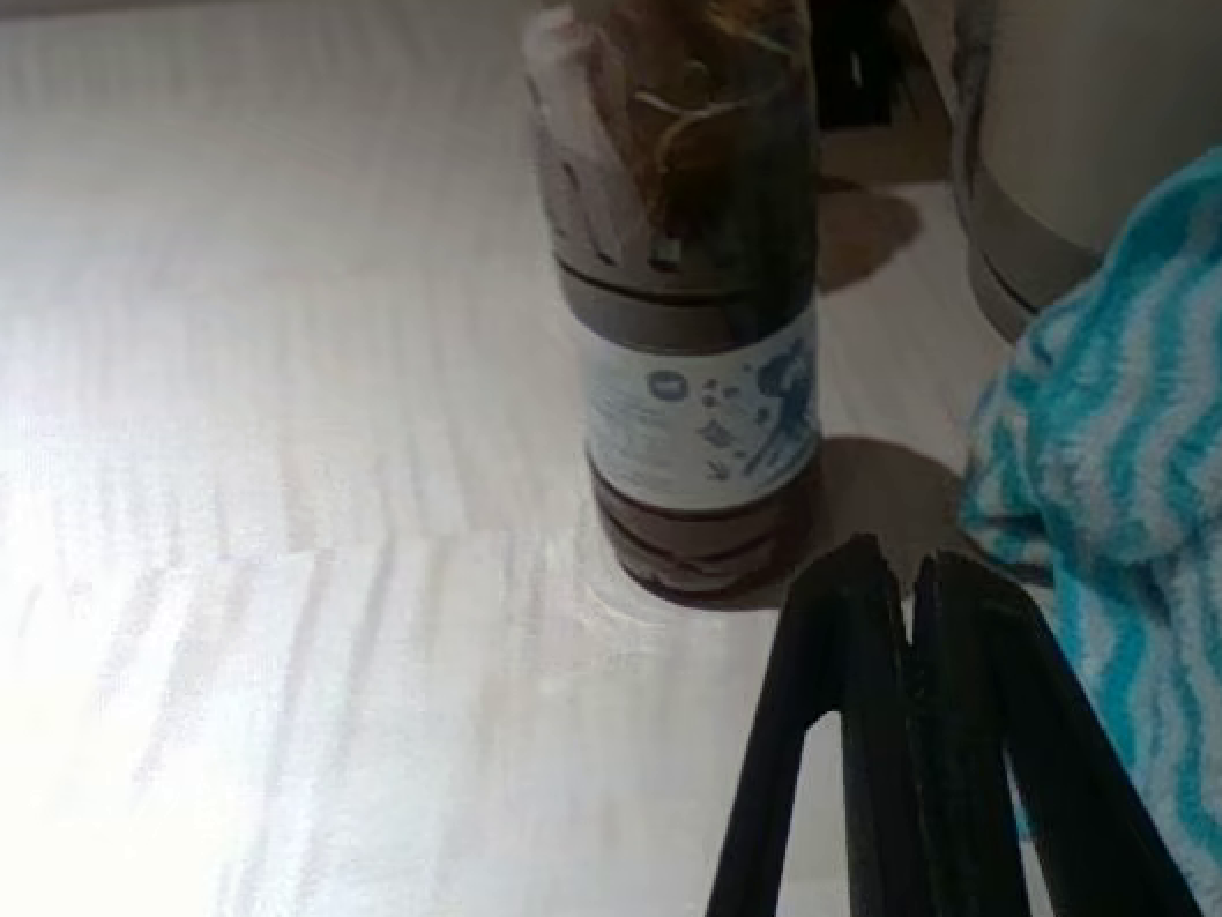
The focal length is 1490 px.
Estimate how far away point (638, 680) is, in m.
0.420
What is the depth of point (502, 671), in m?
0.423
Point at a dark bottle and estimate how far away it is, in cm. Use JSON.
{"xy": [666, 28], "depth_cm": 30.9}
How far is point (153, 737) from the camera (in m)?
0.411
